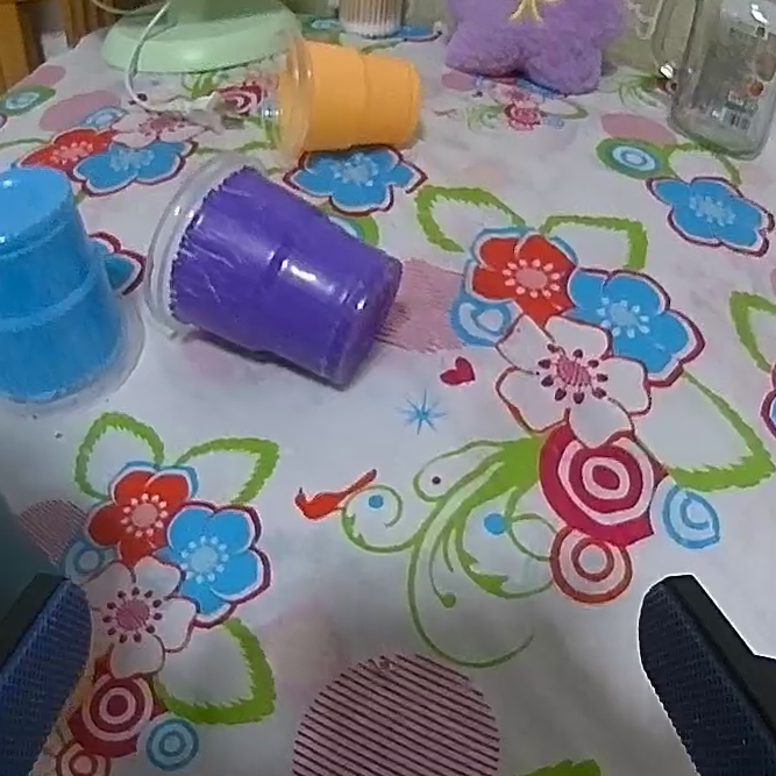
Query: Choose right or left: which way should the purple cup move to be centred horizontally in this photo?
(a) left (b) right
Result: b
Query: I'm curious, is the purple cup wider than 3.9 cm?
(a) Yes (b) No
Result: a
